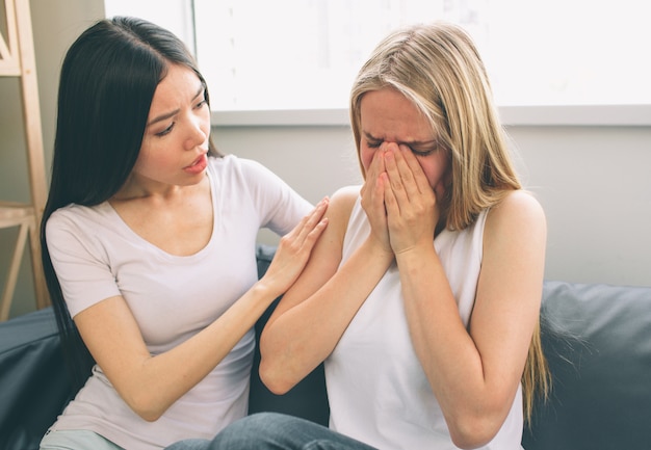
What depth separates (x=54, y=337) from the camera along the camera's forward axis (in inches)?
59.7

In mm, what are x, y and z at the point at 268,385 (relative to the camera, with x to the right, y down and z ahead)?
(-108, 306, 1201)

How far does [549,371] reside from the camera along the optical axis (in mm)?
1247

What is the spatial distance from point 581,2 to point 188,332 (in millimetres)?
1275

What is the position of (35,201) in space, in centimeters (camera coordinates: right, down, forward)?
(-90, -7, 196)

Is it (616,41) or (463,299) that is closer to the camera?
(463,299)

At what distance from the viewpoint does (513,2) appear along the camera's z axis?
5.57 feet

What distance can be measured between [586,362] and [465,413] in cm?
38

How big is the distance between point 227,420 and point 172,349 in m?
0.23

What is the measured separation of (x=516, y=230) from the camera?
1.04 m

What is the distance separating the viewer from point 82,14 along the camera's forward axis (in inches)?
81.9

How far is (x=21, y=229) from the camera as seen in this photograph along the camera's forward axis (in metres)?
1.95

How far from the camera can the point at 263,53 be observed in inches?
85.7

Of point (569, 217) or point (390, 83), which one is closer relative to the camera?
point (390, 83)

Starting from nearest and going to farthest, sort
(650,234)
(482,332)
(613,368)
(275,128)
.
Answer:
(482,332) → (613,368) → (650,234) → (275,128)

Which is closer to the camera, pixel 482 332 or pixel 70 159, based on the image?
pixel 482 332

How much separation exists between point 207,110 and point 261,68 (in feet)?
2.94

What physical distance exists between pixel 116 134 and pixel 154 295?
33cm

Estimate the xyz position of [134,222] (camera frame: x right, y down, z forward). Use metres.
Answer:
(-0.41, 0.00, 1.35)

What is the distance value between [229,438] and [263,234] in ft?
3.62

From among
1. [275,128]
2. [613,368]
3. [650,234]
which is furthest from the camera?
[275,128]

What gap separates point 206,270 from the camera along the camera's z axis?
1.35m

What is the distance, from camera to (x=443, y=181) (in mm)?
1147
